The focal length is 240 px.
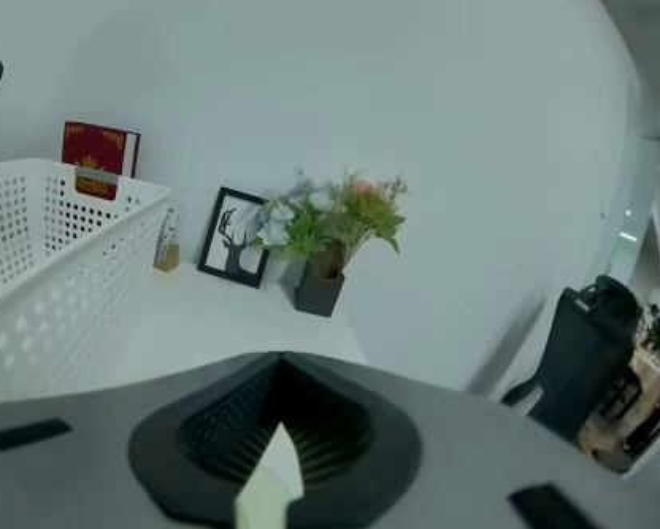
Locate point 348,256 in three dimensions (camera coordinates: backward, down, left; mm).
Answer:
(-536, -17, -41)

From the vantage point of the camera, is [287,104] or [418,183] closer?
[287,104]

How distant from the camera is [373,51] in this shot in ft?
1.41

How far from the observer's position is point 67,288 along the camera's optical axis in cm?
10.1

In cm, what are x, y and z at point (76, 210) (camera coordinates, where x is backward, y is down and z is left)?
(-22.7, -6.9, 37.0)

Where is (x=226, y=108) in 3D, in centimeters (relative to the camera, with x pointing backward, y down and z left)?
(-41.4, -33.4, 21.4)

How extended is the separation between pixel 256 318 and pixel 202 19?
25.97 inches

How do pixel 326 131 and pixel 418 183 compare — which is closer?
pixel 326 131

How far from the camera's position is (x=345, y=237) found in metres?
0.51

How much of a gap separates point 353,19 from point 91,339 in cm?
72.2

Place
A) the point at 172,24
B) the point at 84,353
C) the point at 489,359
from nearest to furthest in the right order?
the point at 84,353 < the point at 172,24 < the point at 489,359

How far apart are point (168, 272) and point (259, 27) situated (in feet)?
1.90

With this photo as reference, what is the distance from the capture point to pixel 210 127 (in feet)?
1.39

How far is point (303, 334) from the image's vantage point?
0.47 m

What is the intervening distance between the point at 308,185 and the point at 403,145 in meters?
0.28

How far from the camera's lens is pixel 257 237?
403 mm

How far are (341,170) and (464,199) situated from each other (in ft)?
1.23

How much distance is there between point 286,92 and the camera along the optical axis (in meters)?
0.43

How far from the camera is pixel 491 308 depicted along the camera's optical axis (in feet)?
2.87

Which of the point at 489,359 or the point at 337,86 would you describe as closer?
the point at 337,86

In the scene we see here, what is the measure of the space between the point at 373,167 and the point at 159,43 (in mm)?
582

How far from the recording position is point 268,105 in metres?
0.43

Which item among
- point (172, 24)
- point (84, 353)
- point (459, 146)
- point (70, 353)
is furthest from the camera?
point (459, 146)
